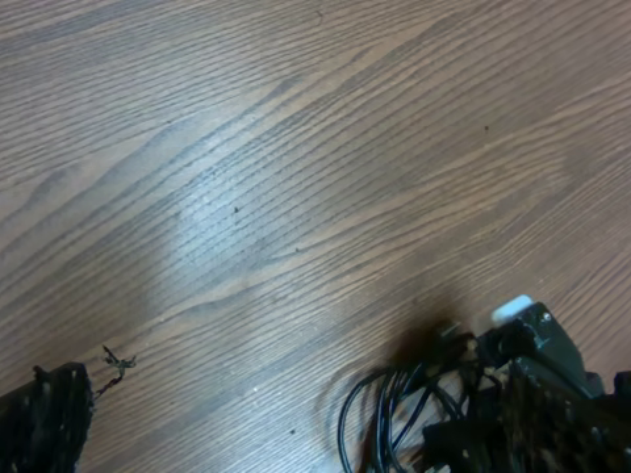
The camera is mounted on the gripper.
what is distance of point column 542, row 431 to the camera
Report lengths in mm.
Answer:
82
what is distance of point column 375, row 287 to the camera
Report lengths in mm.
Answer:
357
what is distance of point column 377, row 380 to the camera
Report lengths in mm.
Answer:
357
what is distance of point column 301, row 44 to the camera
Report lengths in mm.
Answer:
339
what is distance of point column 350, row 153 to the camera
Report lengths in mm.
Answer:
351
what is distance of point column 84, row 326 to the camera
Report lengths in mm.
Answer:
285
